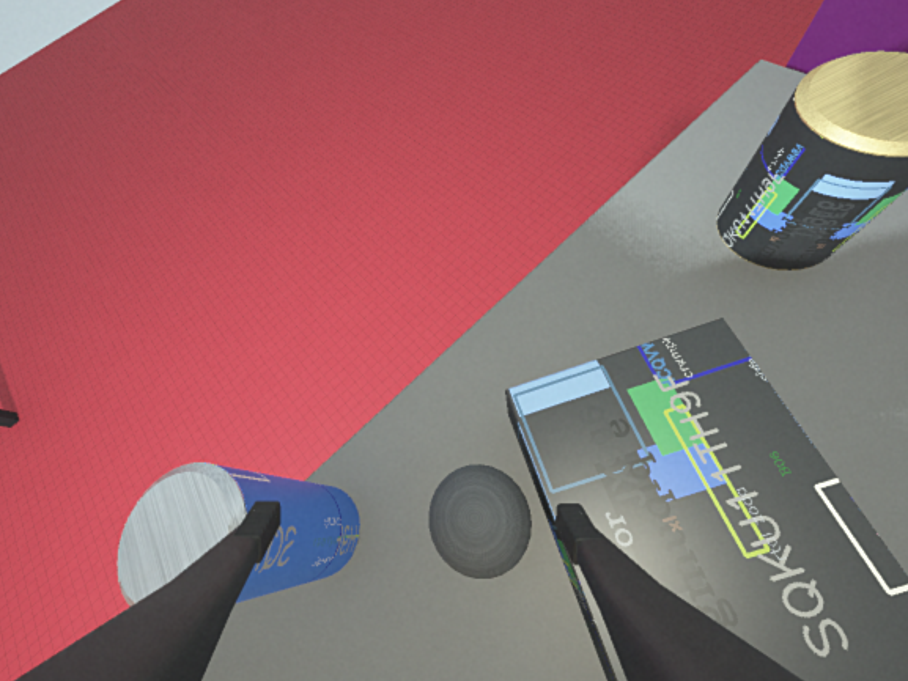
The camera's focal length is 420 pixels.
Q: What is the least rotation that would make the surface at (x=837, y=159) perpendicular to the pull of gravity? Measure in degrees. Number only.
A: 90
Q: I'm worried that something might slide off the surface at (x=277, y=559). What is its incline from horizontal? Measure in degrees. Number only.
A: 90
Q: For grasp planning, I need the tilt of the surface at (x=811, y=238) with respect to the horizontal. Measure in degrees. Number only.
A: 90
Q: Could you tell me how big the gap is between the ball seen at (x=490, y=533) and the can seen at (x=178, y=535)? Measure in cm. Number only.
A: 5.0
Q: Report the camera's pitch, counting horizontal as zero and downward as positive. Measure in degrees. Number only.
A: 66
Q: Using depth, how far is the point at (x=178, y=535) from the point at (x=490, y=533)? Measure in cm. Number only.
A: 13.5
